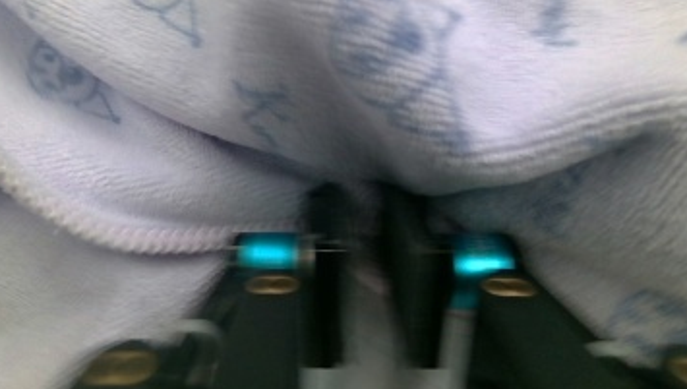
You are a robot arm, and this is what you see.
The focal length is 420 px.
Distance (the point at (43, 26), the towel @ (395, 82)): 7 centimeters
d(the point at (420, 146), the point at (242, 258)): 4 centimeters
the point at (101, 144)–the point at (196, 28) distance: 4 centimeters
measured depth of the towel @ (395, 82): 8 centimeters
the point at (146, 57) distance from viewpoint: 9 centimeters
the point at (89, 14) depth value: 9 centimeters
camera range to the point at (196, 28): 8 centimeters
